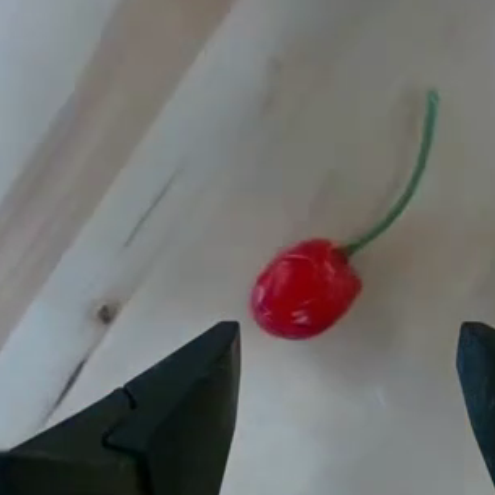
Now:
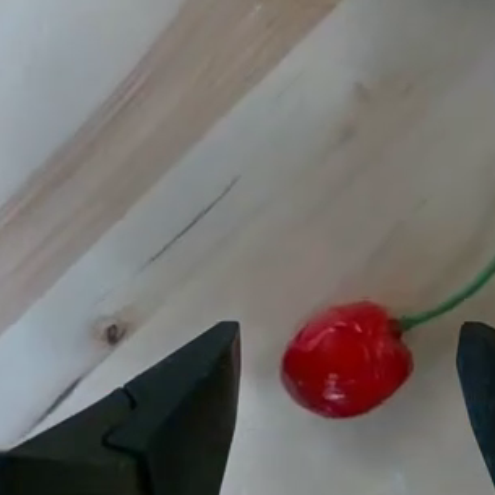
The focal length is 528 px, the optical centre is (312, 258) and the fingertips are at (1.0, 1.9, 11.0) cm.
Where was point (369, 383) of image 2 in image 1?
[325, 302]
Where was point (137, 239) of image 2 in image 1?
[110, 227]
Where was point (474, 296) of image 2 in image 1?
[401, 217]
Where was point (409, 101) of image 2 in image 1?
[316, 64]
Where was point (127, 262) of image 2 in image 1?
[106, 248]
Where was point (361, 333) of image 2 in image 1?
[309, 260]
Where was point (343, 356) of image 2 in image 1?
[297, 281]
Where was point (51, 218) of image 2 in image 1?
[34, 223]
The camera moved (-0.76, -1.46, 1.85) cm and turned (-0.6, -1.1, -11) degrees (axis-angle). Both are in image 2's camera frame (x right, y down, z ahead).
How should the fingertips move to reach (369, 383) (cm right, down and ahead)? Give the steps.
Same point in image 1: (325, 302)
Lens distortion: small
Corrected for the turn = (325, 302) rotated by (0.6, 1.1, 11) degrees = (327, 299)
Parallax in y = 299 - 383 = -84 px
Pixels from centre = 299 - 258 = 41 px
Depth = (focal length × move down - pixels from centre × move ahead) / parallax = (528 × (-1.46) - 41 × 1.85) / (-84) = (-770.88 - 75.85) / (-84) = -846.73 / (-84) = 10.1 cm
Right of the camera = (x - centre x) × depth / focal length = (369 - 312) × 10.1 / 528 = 1.1 cm
Down from the camera = (y - centre y) × depth / focal length = (383 - 258) × 10.1 / 528 = 2.4 cm
From the fingertips = (right, down, depth) - fingertips = (1.1, 2.4, 10.1) - (1.0, 1.9, 11.0) = (0.1, 0.5, -0.9) cm
Would the fingertips close on that exact spot? yes
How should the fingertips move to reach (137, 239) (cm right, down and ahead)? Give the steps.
Same point in image 1: (110, 227)
Lens distortion: small
Corrected for the turn = (110, 227) rotated by (0.6, 1.1, 11) degrees = (131, 185)
Parallax in y = 185 - 239 = -54 px
Pixels from centre = 185 - 258 = -73 px
Depth = (focal length × move down - pixels from centre × move ahead) / parallax = (528 × (-1.46) - (-73) × 1.85) / (-54) = (-770.88 - (-135.05)) / (-54) = -635.83 / (-54) = 11.8 cm
Right of the camera = (x - centre x) × depth / focal length = (137 - 312) × 11.8 / 528 = -3.9 cm
Down from the camera = (y - centre y) × depth / focal length = (239 - 258) × 11.8 / 528 = -0.4 cm
From the fingertips = (right, down, depth) - fingertips = (-3.9, -0.4, 11.8) - (1.0, 1.9, 11.0) = (-4.9, -2.3, 0.8) cm
Would the fingertips close on that exact spot? no
